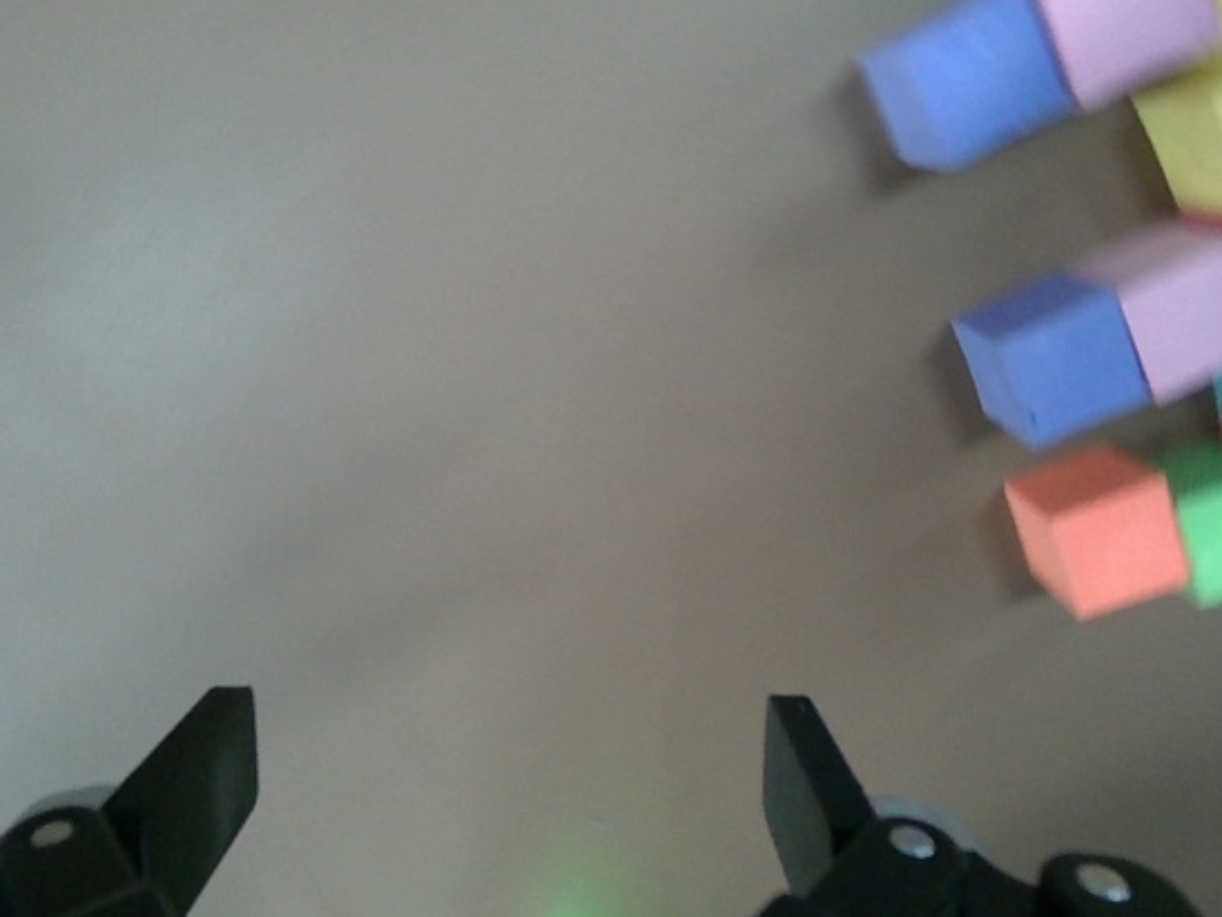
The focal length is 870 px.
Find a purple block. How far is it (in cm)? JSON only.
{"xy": [1127, 1], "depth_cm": 36.8}
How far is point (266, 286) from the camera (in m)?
0.48
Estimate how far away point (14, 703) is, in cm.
57.7
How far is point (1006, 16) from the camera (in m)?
0.37
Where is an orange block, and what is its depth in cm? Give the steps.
Pixel: (1091, 514)
Opposite edges: (1074, 453), (1125, 605)
Apparent size = √((1125 - 1074)² + (605 - 453)²) = 160 px
Physical size ≈ 8.8 cm
Distance = focal length · physical size / apparent size = 870 · 8.8 / 160 = 47.9 cm
